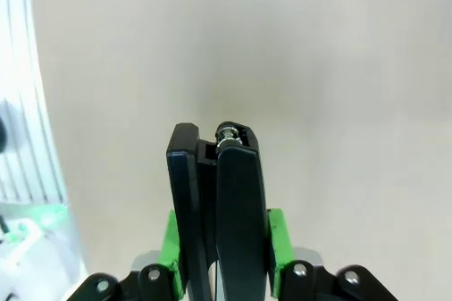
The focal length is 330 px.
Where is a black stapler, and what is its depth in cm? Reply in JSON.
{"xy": [230, 207], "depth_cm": 11.7}
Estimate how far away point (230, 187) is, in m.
0.11
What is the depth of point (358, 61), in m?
0.23
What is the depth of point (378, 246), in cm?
29.4
